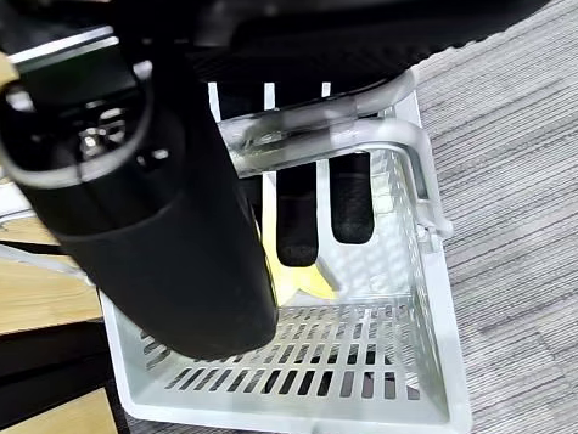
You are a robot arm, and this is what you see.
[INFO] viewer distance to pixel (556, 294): 58.0 centimetres
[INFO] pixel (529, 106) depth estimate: 63.5 centimetres
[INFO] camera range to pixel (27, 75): 4.7 centimetres
